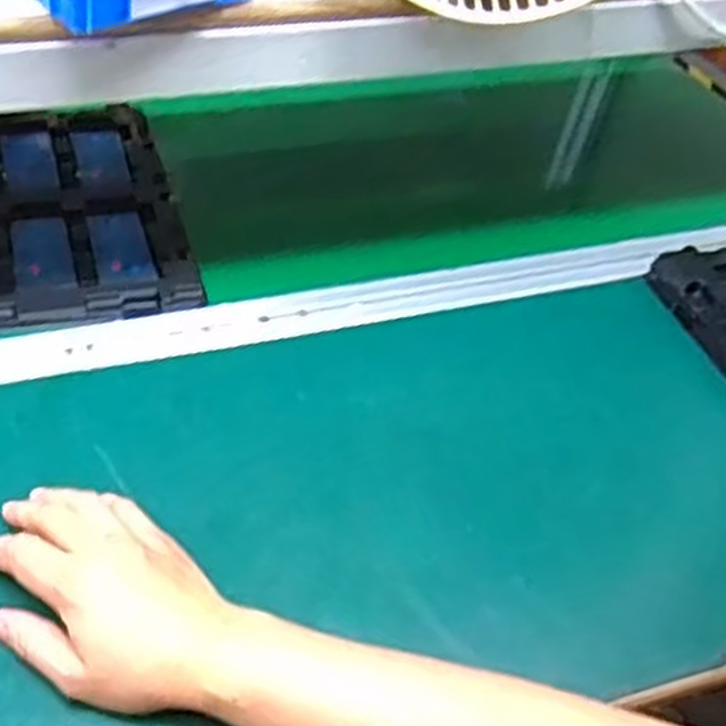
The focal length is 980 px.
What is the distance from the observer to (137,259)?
0.706 metres

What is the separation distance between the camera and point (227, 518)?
0.570 meters

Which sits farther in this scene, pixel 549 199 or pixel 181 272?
pixel 549 199

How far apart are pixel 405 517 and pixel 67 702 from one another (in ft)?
0.728

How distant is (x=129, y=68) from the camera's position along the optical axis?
53.1 centimetres

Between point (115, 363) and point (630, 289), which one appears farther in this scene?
point (630, 289)

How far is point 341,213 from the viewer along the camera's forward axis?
121.7 centimetres

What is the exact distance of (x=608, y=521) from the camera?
0.637m

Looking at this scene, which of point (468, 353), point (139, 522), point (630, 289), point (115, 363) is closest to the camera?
point (139, 522)

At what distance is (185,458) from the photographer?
0.593m

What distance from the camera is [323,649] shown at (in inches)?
18.42

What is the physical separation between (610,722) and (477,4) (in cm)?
38.7

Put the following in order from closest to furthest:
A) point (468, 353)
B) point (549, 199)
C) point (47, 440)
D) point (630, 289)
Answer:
point (47, 440) → point (468, 353) → point (630, 289) → point (549, 199)

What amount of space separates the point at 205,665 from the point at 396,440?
0.732 ft

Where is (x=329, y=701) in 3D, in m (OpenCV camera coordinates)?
(-0.017, 0.151, 0.448)

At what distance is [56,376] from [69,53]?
0.698 feet

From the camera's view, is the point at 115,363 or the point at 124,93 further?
the point at 115,363

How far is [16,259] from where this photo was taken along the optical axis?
68.5 centimetres

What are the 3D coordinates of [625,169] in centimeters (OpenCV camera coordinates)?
(29.7, -22.4, 116.6)

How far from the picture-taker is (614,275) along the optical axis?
800 mm

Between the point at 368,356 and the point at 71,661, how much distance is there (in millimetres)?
307

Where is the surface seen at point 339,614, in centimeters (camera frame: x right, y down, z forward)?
(-1.5, 13.7, 54.5)

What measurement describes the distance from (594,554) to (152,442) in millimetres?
275
